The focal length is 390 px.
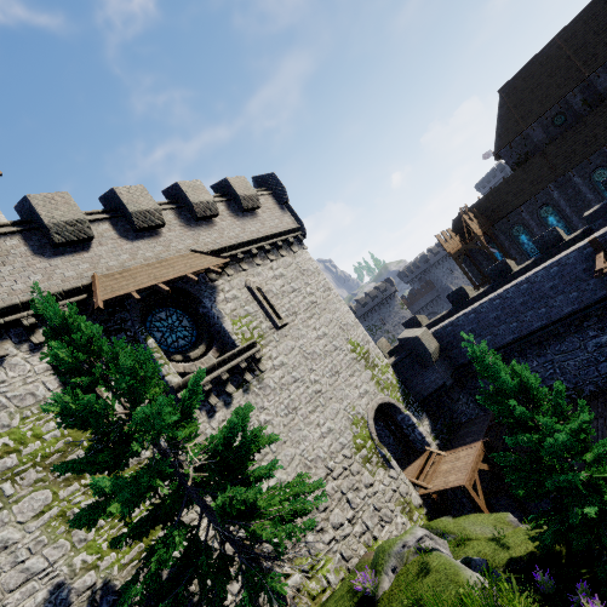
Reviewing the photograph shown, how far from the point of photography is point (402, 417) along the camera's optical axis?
65.1 ft

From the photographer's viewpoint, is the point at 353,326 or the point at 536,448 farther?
the point at 353,326

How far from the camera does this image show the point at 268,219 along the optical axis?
2092 centimetres

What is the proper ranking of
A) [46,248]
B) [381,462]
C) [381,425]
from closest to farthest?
[46,248] < [381,462] < [381,425]

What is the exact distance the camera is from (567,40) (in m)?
39.2

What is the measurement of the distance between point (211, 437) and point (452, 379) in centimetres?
1733

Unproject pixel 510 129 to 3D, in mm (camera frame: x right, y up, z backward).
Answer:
(21712, 18046, -42007)

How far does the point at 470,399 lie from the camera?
23.1m

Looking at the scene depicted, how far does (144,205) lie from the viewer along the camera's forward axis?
51.3 feet

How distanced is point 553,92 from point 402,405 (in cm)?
3721

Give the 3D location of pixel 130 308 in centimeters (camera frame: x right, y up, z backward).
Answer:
(-615, -23, -1388)

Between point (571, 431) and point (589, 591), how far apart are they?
13.1ft

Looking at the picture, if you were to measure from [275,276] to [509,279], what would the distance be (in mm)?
14393

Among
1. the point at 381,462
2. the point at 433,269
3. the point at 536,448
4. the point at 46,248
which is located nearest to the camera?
the point at 536,448

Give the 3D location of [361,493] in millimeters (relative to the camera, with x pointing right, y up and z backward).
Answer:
(2355, -7737, -15076)

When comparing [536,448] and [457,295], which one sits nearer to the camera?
[536,448]

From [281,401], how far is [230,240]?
783 cm

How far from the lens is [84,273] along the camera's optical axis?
13.2 meters

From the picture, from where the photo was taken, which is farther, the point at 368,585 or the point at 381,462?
the point at 381,462

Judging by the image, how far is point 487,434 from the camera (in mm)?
18576

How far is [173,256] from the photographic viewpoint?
15837 millimetres

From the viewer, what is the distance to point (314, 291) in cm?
2075

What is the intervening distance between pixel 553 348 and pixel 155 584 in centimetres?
2062
